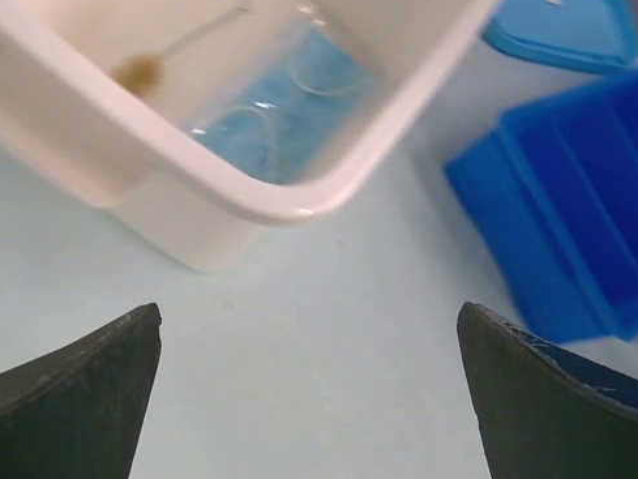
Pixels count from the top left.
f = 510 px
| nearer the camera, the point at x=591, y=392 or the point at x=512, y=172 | the point at x=591, y=392 |
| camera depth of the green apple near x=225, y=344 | not in this picture |
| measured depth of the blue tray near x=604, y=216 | 0.442 m |
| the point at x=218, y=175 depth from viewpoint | 0.193 m |
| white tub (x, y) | x=285, y=200 |
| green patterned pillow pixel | not visible |
